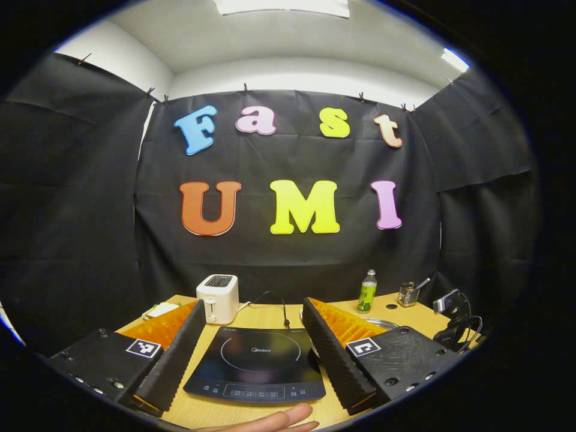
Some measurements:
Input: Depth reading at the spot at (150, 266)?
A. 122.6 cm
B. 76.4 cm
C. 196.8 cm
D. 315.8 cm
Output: B
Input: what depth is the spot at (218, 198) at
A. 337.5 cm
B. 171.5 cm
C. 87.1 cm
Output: C
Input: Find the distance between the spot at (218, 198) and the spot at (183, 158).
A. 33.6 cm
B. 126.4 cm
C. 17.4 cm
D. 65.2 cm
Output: A
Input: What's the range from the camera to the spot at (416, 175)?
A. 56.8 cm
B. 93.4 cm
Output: B
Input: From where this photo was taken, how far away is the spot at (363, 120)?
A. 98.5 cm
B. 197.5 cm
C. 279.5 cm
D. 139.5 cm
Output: A
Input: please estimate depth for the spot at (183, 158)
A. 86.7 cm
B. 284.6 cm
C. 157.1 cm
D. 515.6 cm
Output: A
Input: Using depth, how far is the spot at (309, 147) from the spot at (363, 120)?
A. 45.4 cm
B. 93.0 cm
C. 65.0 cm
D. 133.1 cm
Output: A
